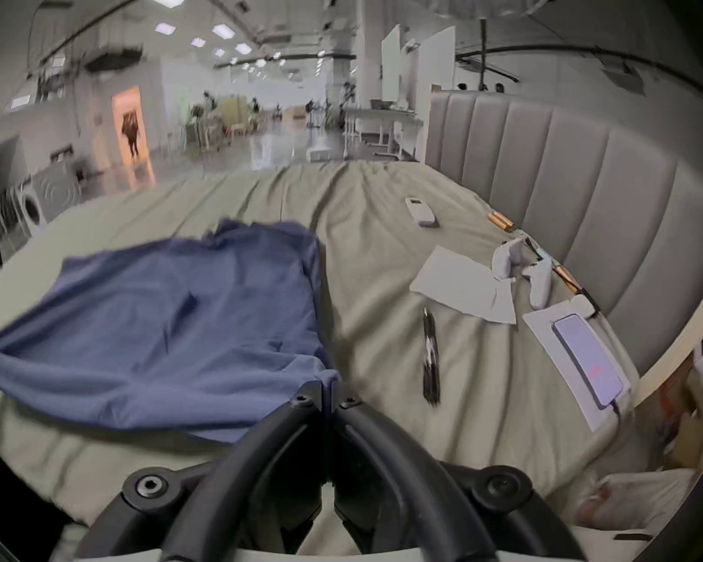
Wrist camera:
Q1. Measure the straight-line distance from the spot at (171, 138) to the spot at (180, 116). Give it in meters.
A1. It's about 0.717 m.

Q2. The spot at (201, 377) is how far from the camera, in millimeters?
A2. That's 202 mm.

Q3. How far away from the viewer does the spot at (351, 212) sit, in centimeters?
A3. Close to 55.5 cm.

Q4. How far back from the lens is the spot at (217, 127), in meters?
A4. It's roughly 4.554 m from the lens.

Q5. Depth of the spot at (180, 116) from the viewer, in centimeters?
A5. Close to 463.9 cm.

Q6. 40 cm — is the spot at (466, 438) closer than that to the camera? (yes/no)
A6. Yes

